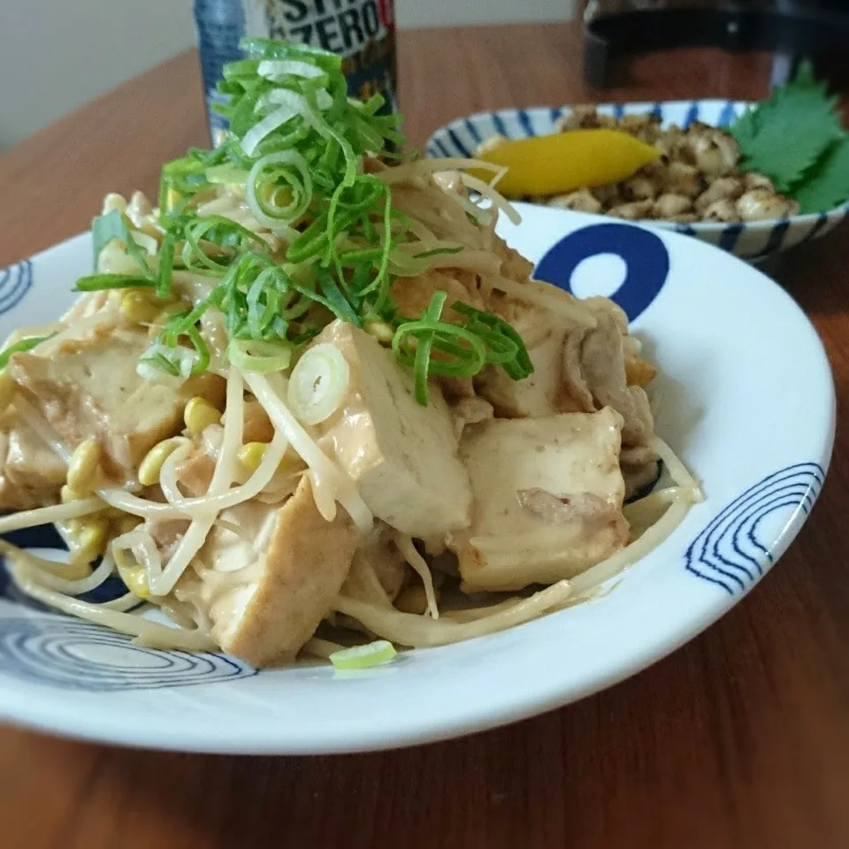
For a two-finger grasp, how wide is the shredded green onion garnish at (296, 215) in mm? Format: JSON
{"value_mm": 86}
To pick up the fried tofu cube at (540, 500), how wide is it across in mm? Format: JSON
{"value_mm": 39}
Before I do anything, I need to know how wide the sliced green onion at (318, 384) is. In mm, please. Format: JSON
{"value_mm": 12}
